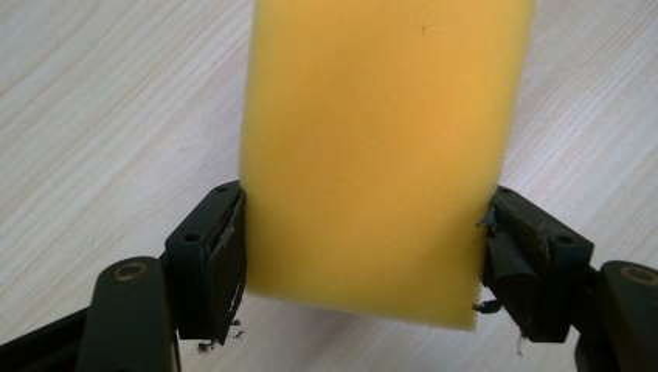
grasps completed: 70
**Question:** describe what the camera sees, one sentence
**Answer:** A black two-fingered gripper is holding a yellow foam sponge between its jaws, over a pale wood-grain surface.

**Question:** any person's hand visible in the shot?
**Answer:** No, no hand visible.

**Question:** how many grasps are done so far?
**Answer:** 70 grasps have been completed.

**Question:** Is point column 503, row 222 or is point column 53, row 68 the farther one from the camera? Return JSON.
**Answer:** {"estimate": "point column 53, row 68"}

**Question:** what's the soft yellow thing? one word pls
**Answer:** Sponge

